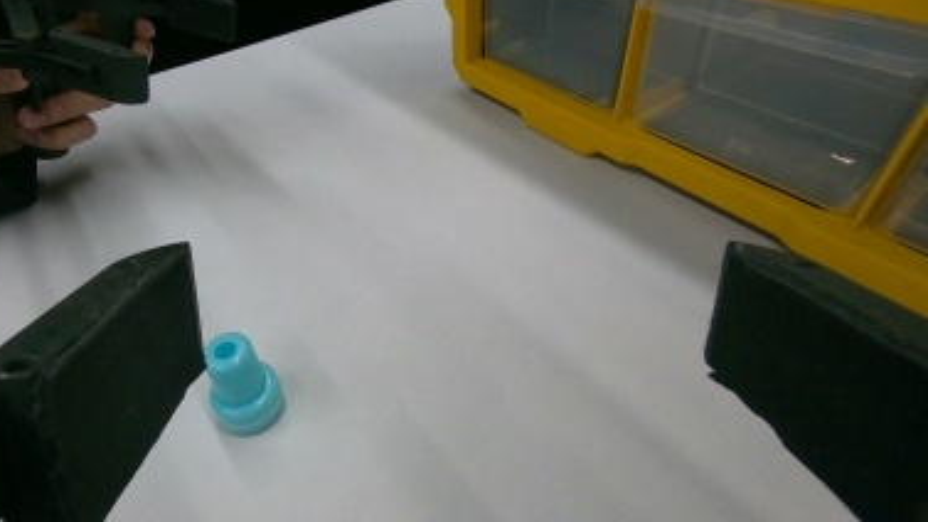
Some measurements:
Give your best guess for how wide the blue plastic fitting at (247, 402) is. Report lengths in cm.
2.4 centimeters.
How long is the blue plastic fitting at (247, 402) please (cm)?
3.9 centimeters.
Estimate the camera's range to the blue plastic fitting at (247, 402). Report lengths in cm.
19.4 centimeters.
